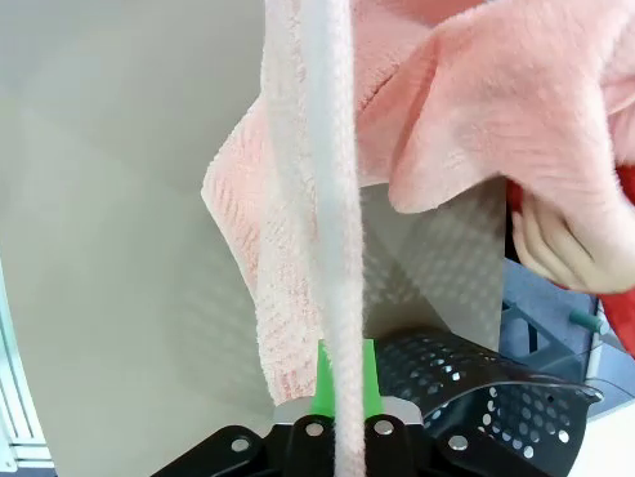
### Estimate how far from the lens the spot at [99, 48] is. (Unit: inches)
About 16.6in.

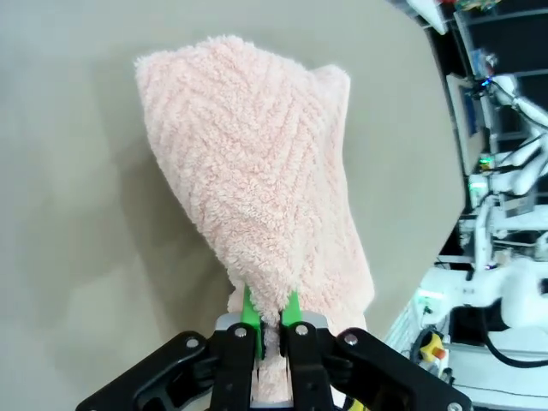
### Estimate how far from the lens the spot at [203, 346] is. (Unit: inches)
About 3.8in.

